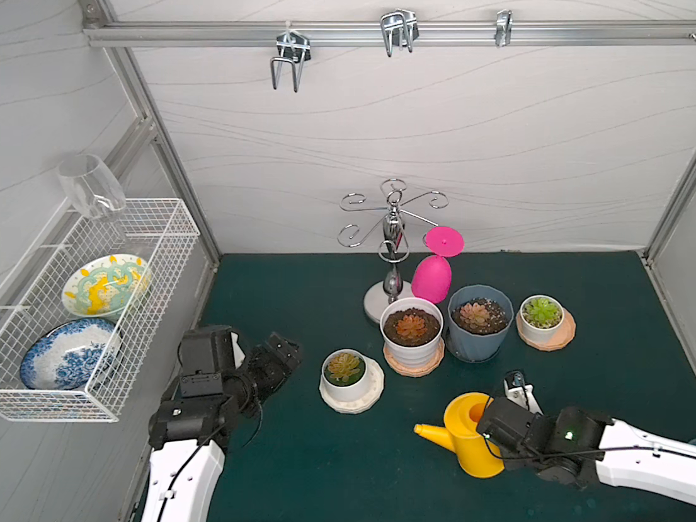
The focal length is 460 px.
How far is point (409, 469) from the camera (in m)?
0.879
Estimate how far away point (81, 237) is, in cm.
73.3
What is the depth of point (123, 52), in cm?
84.8
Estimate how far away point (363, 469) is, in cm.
87.5
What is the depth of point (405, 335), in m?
0.952
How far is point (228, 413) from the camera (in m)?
0.538
